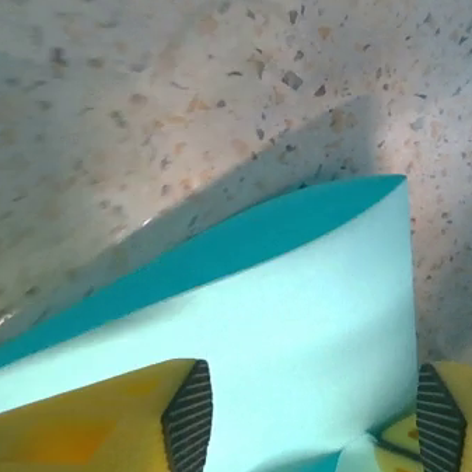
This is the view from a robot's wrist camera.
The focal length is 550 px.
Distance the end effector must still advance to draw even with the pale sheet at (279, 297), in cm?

2.6

